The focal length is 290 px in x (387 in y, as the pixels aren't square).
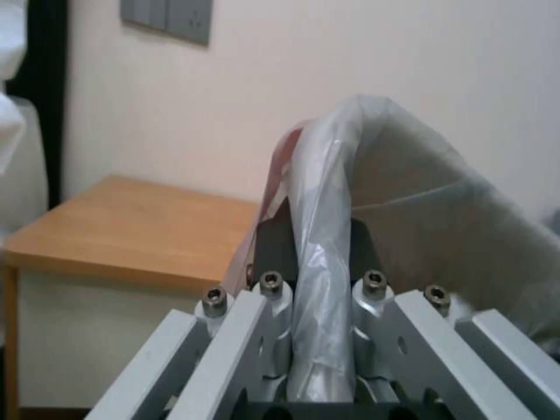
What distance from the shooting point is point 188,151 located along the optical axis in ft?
2.07

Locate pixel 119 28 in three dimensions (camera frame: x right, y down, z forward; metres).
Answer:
(-0.319, -0.269, 0.559)

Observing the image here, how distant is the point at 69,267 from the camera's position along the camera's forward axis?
301 millimetres

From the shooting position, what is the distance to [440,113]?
732 mm

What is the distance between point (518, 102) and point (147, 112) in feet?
3.12

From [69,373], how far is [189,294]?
0.16 meters

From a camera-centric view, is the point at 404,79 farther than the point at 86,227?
Yes

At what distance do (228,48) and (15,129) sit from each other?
1.244 ft

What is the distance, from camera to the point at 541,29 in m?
0.74

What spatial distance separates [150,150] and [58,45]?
208mm

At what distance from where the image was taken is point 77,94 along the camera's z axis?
56.7 cm

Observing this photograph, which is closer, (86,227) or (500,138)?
(86,227)

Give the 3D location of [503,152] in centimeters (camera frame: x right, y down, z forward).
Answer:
(62.8, -12.0, 79.1)

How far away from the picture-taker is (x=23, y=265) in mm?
293

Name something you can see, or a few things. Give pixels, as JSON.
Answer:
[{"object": "grey film", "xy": [326, 245]}]

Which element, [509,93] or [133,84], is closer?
[133,84]

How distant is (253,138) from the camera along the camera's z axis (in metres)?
0.65

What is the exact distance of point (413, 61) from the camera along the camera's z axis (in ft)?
2.27
